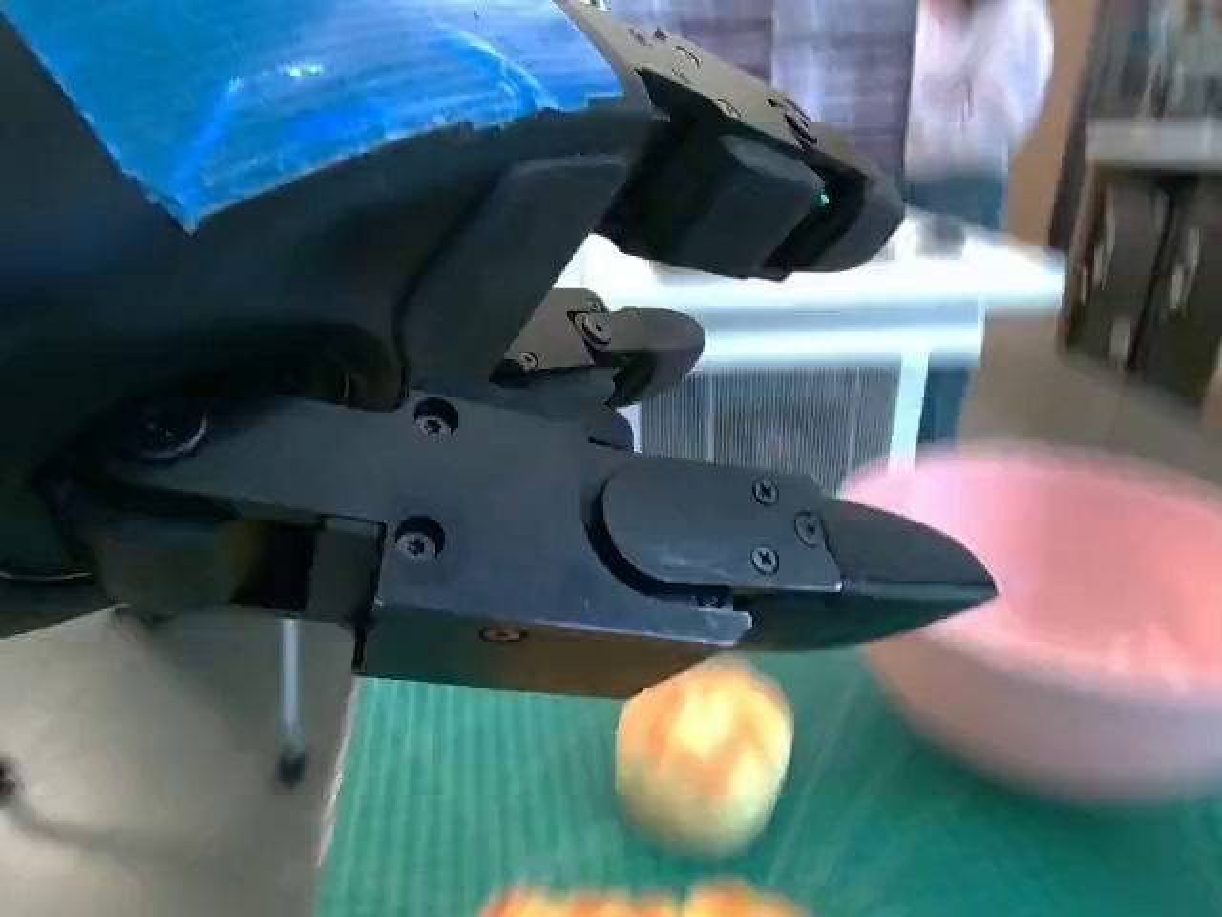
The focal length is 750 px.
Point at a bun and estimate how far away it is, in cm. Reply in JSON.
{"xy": [703, 746], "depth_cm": 29.2}
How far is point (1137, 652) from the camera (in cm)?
36.5
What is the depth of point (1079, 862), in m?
0.289
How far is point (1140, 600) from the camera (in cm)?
37.3
